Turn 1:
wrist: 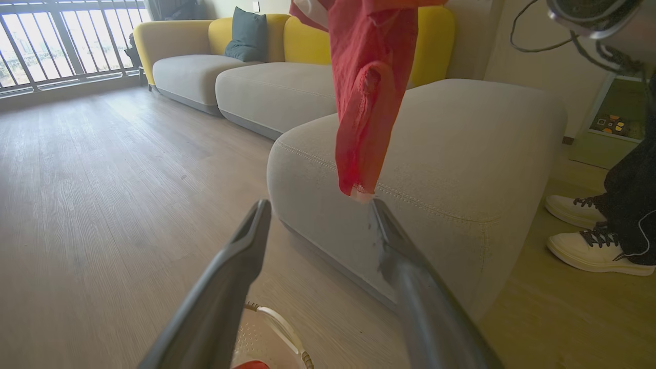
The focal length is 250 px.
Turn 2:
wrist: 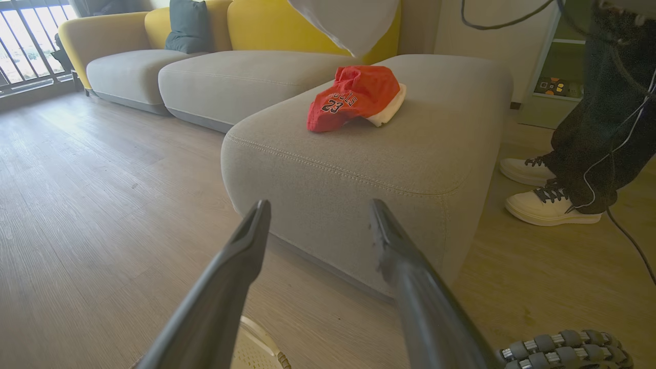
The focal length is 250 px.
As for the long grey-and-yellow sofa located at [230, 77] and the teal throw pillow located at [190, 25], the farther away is the teal throw pillow.
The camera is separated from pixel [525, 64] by 1.34 metres.
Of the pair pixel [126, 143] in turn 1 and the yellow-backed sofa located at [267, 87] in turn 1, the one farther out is pixel [126, 143] in turn 1.
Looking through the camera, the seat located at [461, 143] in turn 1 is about 0.52 metres away.
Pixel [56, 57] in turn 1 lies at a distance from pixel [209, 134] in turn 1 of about 2.42 metres.
